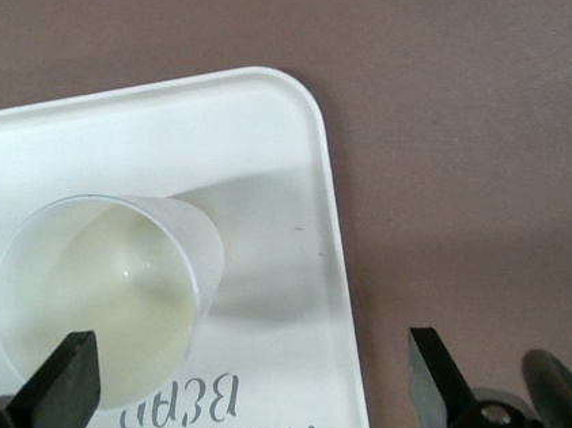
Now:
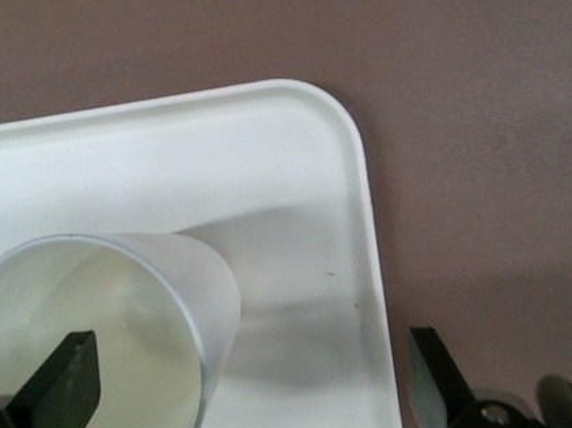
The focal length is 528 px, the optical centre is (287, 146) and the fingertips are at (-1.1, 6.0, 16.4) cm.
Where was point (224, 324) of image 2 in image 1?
[210, 272]
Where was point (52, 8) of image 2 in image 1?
[52, 5]
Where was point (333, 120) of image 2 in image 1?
[299, 100]
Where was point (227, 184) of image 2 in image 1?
[211, 155]
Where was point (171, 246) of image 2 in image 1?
[167, 206]
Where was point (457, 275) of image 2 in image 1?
[403, 228]
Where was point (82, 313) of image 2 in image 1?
[92, 265]
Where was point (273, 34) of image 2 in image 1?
[248, 27]
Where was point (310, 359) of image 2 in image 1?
[282, 298]
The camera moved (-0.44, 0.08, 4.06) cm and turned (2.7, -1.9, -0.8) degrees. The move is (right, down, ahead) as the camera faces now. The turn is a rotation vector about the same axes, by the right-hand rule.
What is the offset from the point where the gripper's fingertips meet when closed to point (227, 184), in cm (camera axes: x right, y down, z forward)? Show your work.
Same point in image 1: (211, 155)
Lens distortion: small
Without the rotation = (211, 155) rotated by (-2.7, 1.9, 0.8) degrees = (228, 179)
Disparity in y = 179 - 184 = -5 px, too small to triangulate
Depth by eye ≈ 22.0 cm
Right of the camera = (x - centre x) × depth / focal length = (227 - 287) × 22.0 / 528 = -2.5 cm
Down from the camera = (y - centre y) × depth / focal length = (184 - 146) × 22.0 / 528 = 1.6 cm
Offset = (right, down, depth) - fingertips = (-2.5, 1.6, 22.0) - (-1.1, 6.0, 16.4) = (-1.4, -4.4, 5.6) cm
Between the fingers? no
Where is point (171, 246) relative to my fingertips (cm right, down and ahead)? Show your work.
Same point in image 1: (167, 206)
Lens distortion: small
Without the rotation = (167, 206) rotated by (-2.7, 1.9, 0.8) degrees = (184, 229)
Disparity in y = 229 - 246 = -17 px
Pixels from centre = 229 - 146 = 83 px
Depth = (focal length × move down - pixels from centre × move ahead) / disparity = (528 × 0.08 - 83 × 4.06) / (-17) = (42.24 - 336.98) / (-17) = -294.74 / (-17) = 17.3 cm
Right of the camera = (x - centre x) × depth / focal length = (171 - 287) × 17.3 / 528 = -3.8 cm
Down from the camera = (y - centre y) × depth / focal length = (246 - 146) × 17.3 / 528 = 3.3 cm
Offset = (right, down, depth) - fingertips = (-3.8, 3.3, 17.3) - (-1.1, 6.0, 16.4) = (-2.7, -2.7, 0.9) cm
Between the fingers? no
